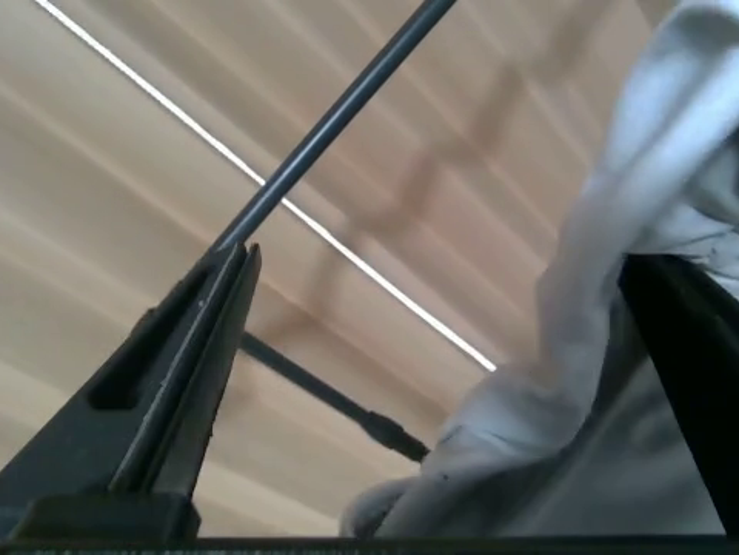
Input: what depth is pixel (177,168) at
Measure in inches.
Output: 24.5 inches
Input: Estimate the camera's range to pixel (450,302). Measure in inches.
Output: 30.9 inches
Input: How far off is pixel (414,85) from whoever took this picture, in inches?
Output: 25.8 inches
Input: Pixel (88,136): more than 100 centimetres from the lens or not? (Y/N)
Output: N
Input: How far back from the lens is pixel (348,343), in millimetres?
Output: 767 millimetres
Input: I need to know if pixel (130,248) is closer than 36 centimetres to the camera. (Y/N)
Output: N
